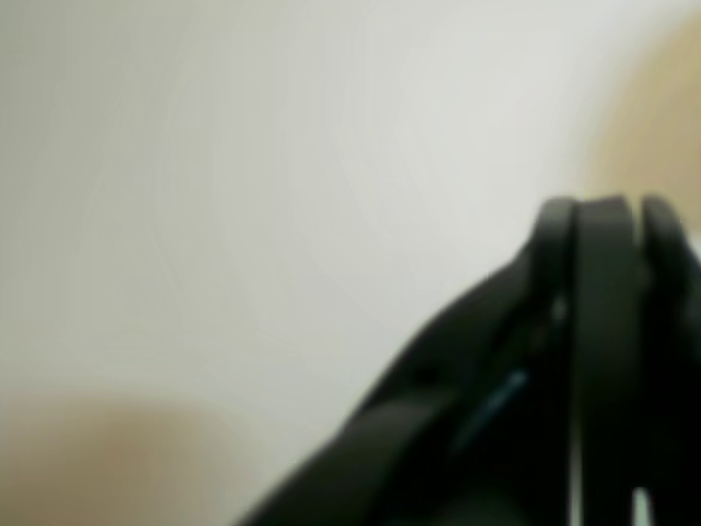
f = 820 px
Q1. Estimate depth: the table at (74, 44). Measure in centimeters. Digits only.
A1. 20.1

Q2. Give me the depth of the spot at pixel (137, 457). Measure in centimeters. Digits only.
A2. 19.4

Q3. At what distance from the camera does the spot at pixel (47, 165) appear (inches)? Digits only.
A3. 7.9

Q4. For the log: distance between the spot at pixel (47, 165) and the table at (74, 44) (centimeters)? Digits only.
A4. 2.7

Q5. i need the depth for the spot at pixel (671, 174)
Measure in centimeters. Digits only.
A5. 18.7

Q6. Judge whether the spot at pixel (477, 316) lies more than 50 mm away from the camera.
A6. yes

